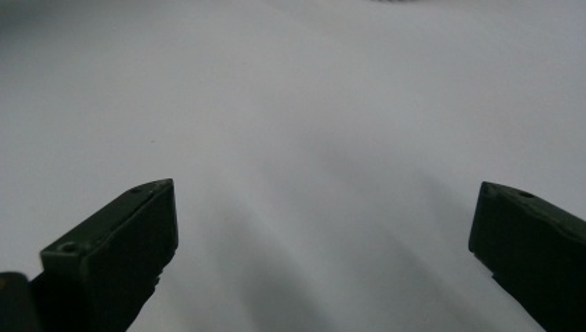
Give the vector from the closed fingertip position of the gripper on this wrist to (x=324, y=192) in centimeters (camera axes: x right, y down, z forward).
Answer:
(0.5, 0.6, 2.2)

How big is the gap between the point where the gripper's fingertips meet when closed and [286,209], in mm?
26

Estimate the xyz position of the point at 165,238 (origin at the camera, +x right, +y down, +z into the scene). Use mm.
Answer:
(-35, 20, 83)

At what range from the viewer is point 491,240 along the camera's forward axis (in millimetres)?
81

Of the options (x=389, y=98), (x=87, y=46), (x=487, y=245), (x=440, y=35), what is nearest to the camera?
(x=487, y=245)

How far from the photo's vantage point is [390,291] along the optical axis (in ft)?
0.359

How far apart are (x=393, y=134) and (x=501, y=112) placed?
0.055m

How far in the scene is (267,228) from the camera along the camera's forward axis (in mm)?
128

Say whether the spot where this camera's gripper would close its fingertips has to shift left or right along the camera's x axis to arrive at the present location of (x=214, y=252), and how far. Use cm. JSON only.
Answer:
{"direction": "left", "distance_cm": 4.1}

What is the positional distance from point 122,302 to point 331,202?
8.7 centimetres

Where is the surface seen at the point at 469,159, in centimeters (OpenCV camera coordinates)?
(8.0, -0.3, 13.6)

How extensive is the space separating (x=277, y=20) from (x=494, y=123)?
15.2 cm

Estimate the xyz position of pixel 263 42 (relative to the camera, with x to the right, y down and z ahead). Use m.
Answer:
(-0.019, -0.082, 0.200)

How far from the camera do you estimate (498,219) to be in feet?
0.255

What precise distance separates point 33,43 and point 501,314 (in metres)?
0.333

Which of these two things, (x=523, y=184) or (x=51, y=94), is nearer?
(x=523, y=184)

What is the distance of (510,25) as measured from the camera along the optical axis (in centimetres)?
18.4

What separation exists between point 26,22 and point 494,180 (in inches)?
13.95

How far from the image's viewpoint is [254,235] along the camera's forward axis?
4.99 inches

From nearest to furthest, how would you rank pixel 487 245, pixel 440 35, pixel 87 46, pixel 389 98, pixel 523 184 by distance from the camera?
pixel 487 245 < pixel 523 184 < pixel 389 98 < pixel 440 35 < pixel 87 46

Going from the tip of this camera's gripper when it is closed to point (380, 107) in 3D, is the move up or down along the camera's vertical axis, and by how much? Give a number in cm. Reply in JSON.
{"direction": "up", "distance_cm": 3.7}

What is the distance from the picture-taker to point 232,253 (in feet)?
0.405

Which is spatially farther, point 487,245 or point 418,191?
point 418,191

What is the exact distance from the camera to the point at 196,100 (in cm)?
17.6

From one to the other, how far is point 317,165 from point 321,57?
7.9 cm

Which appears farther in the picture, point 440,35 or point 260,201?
point 440,35

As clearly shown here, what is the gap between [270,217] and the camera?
131 millimetres
